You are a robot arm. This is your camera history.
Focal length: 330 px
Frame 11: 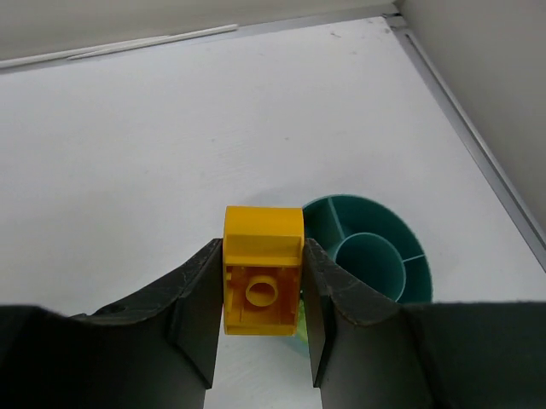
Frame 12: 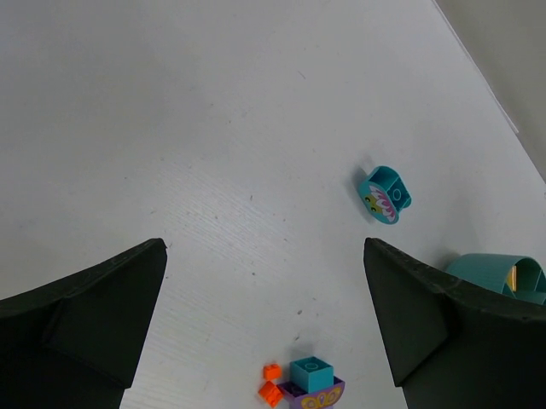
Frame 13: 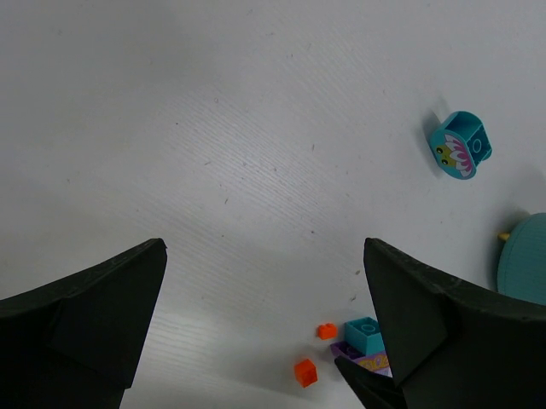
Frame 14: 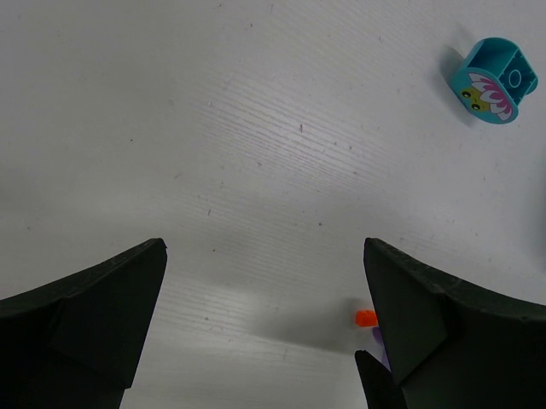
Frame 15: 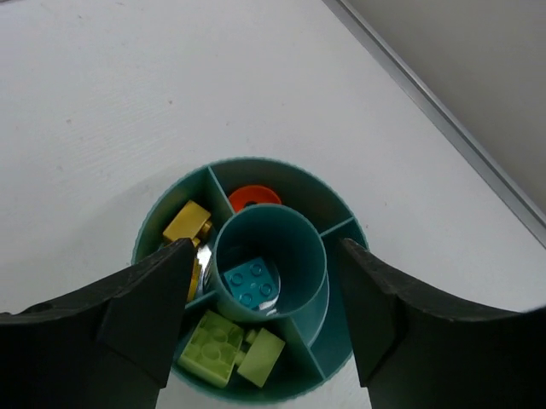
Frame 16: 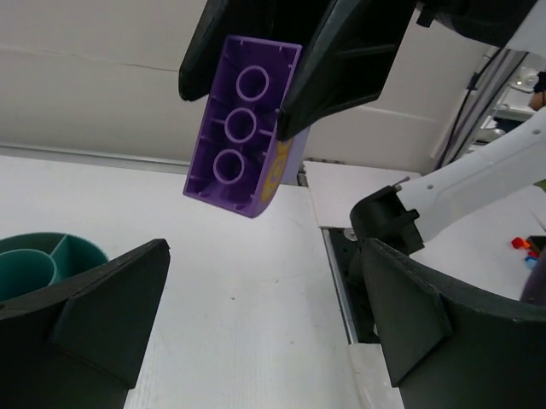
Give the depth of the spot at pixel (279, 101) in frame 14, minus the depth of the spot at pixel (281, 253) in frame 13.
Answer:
-2.0 in
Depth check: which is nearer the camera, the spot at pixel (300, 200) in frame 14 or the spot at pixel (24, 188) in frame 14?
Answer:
the spot at pixel (24, 188) in frame 14
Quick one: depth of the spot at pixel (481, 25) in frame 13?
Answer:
about 14.2 in
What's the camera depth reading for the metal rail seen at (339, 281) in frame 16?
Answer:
about 19.1 in
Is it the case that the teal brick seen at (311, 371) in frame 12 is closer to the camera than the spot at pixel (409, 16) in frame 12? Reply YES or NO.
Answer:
YES
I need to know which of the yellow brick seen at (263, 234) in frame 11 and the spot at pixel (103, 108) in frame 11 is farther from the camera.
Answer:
the spot at pixel (103, 108) in frame 11
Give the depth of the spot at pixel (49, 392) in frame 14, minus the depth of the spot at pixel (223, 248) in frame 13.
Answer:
-7.1 in
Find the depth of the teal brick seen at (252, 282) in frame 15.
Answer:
about 9.4 in
